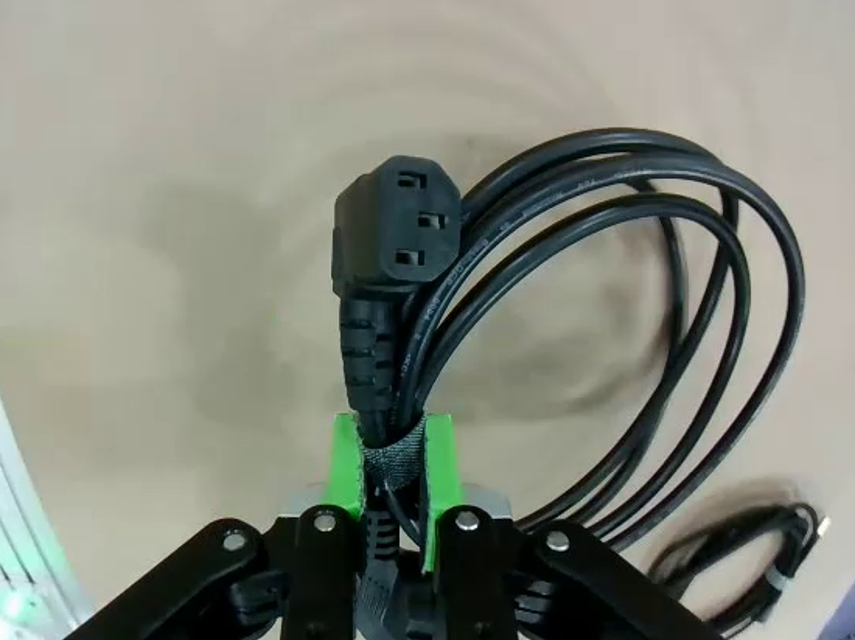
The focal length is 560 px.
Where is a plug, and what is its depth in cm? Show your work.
Location: (398, 227)
Opposite edges: (394, 296), (399, 155)
Size in the image = sqrt((399 - 394)^2 + (296 - 155)^2) = 141 px
Actual size ≈ 2.9 cm
Distance from the camera = focal length * actual size / size in the image = 560 * 2.9 / 141 = 11.5 cm
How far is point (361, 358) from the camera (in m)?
0.13
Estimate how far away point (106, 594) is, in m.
0.25
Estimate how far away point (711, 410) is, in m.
0.19
